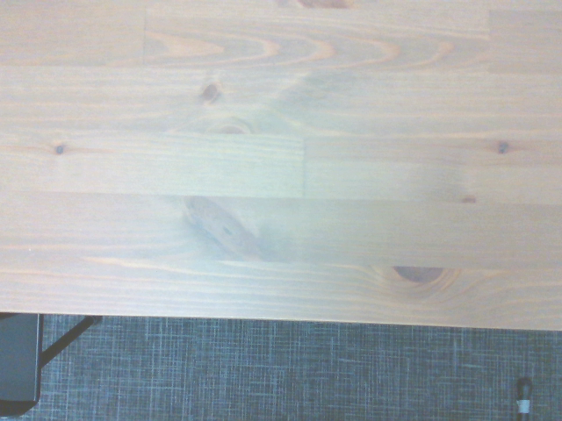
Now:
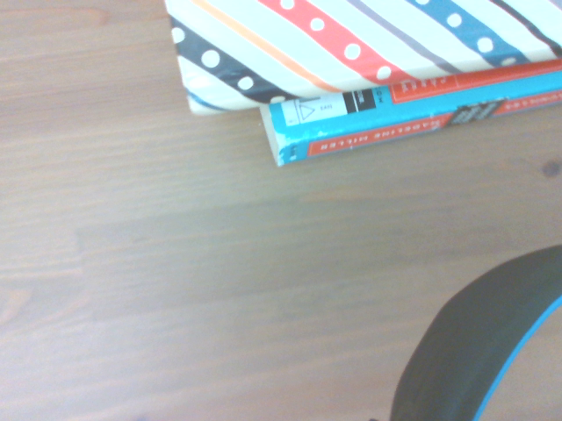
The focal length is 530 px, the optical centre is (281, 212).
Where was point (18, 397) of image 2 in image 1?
[434, 107]
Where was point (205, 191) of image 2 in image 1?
out of view
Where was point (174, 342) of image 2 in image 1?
[539, 92]
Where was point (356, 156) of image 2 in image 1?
out of view
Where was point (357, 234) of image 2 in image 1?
out of view
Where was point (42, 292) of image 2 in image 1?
[462, 44]
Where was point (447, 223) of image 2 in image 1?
out of view
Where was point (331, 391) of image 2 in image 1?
out of view
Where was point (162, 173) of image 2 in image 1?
out of view
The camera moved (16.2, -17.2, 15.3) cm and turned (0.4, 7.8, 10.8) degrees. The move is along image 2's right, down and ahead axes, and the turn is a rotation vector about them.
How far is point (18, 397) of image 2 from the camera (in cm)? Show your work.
Same point in image 1: (434, 107)
Lens distortion: small
With the camera's turn undone = (434, 107) rotated by (-0.4, -7.8, -10.8) degrees = (337, 94)
Shift in x = 337 − 18 = 319 px
Pixels from centre = 337 − 281 = 56 px
Depth = (focal length × move right − pixels from centre × move ahead) ÷ shift = (530 × 16.2 − 56 × 15.3) ÷ 319 = (8586 − 856.8) ÷ 319 = 7729.2 ÷ 319 = 24.2 cm
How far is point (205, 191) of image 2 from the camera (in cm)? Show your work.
Same point in image 1: out of view, so can't triangulate
Depth ≈ 25.5 cm
